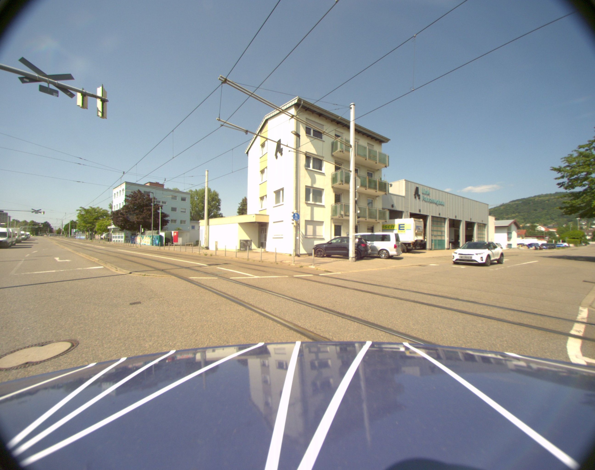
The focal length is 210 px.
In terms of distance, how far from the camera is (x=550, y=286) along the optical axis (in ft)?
25.2

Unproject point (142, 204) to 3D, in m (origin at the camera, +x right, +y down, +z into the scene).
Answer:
(-32.31, -6.77, 43.33)

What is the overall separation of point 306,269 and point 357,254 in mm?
4487

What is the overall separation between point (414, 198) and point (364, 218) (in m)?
11.6

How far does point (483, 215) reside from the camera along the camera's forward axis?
1520 inches

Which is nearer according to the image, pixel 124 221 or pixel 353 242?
pixel 353 242

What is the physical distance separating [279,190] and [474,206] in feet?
122

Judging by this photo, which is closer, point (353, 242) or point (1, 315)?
point (1, 315)

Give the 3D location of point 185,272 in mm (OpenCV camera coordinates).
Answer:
(-5298, 1631, 9749)

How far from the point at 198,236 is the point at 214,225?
13.3ft

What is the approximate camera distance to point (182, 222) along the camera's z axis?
5959 cm

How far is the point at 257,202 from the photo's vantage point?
72.3ft

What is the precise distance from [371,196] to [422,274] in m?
12.4

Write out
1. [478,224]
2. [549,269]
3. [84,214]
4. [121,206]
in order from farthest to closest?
[84,214] → [121,206] → [478,224] → [549,269]

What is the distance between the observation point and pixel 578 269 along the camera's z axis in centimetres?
1296

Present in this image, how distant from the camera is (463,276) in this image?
9.69 metres

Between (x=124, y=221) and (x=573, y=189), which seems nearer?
(x=573, y=189)

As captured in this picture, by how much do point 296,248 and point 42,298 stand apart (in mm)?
12498

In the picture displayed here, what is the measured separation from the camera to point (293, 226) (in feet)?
52.2

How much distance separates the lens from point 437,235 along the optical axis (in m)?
29.6

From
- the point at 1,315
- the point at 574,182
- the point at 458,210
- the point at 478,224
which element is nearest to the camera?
the point at 1,315

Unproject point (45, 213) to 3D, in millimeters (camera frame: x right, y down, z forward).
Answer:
(-50594, -4792, 41692)

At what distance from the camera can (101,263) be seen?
41.7 feet
